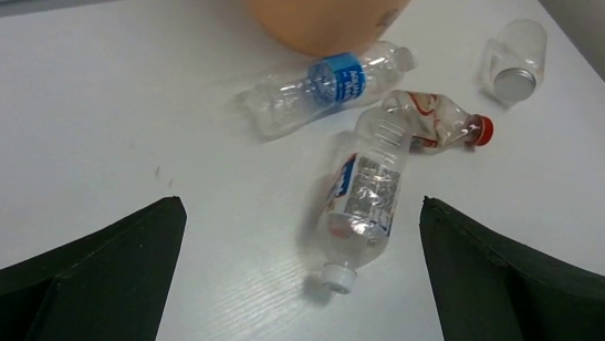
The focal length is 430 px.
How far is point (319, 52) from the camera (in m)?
0.542
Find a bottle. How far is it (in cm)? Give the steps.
Location: (358, 212)
Endpoints: (329, 191), (394, 210)
Size in pixels = sqrt((394 - 329)^2 + (210 - 191)^2) = 68 px
Real size ≈ 6.5 cm
Depth = focal length * real size / size in pixels = 430 * 6.5 / 68 = 41.1 cm
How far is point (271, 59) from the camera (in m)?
0.529
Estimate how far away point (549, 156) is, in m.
0.622
